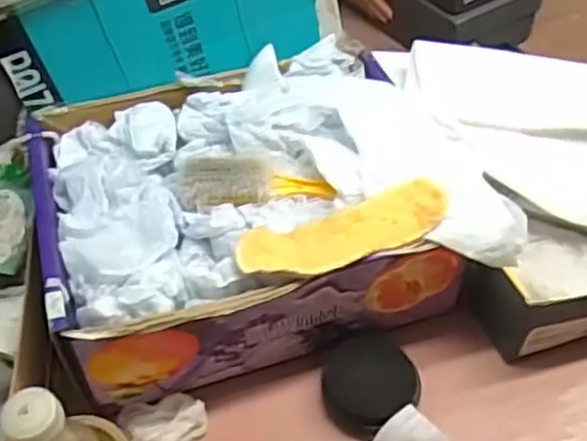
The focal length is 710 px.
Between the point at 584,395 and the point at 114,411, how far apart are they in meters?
0.459

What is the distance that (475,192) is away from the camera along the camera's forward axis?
0.667 meters

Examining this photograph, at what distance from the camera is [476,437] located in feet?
2.173

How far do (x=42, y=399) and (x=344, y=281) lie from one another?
27.8 centimetres

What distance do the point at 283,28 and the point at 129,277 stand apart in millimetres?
357

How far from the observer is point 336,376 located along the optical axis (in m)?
0.683

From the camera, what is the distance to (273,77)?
32.07 inches

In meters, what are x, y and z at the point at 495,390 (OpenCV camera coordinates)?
(0.197, 0.167, 0.699)

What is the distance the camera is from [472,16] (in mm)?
1007

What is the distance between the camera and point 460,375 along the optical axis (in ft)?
2.314

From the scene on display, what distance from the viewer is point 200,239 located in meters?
0.702

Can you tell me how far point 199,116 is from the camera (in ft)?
2.579

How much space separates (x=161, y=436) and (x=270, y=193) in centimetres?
25.5

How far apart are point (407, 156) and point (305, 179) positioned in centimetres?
11.1

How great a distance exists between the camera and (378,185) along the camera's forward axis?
2.263ft

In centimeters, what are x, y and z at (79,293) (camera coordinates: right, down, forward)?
(-19.1, 6.5, 63.5)

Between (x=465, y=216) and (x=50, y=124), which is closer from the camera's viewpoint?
(x=465, y=216)

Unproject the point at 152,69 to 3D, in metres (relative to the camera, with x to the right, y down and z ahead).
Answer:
(-0.157, -0.168, 0.795)

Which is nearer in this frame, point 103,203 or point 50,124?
point 103,203

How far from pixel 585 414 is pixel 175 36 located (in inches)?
22.54

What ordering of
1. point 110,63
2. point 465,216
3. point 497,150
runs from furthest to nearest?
point 497,150 → point 110,63 → point 465,216

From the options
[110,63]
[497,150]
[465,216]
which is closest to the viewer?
[465,216]
